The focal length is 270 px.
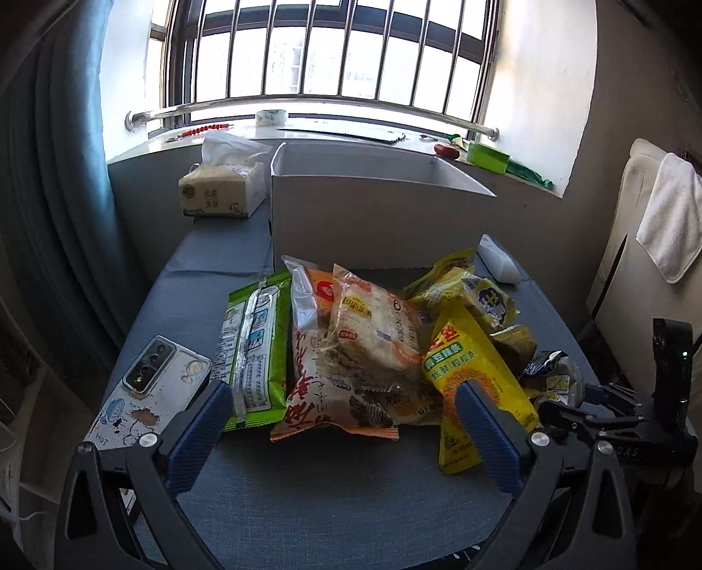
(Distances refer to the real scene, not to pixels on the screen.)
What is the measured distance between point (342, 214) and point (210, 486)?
0.28 meters

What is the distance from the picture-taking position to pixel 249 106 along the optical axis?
29.01 inches

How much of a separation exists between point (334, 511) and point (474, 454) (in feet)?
0.35

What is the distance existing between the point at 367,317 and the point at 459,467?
0.439ft

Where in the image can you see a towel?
(671,219)

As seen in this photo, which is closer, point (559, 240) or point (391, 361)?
point (391, 361)

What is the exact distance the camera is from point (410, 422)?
0.603 feet

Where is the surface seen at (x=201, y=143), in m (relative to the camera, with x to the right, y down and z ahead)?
(-0.288, -0.322, 0.410)

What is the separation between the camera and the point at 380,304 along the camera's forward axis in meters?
0.20

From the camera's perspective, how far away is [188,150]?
40.2 cm

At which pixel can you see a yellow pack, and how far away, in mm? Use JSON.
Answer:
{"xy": [472, 359], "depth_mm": 187}

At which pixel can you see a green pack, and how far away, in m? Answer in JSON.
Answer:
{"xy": [252, 346], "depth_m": 0.191}

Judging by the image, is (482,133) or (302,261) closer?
(302,261)

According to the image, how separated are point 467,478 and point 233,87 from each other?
1098mm

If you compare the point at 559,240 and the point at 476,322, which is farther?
the point at 559,240

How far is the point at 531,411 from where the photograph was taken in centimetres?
15.9

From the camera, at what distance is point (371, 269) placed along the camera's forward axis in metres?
0.34

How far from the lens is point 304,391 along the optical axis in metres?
0.16

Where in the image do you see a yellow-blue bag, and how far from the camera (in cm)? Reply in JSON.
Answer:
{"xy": [483, 298], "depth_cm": 22.8}

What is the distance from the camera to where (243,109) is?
0.75 metres

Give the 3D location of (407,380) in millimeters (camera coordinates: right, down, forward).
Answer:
(43, 54, 182)

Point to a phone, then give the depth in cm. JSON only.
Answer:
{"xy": [149, 386], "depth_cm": 17.2}

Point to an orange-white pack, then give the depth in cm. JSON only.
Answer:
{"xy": [325, 394], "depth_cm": 15.9}
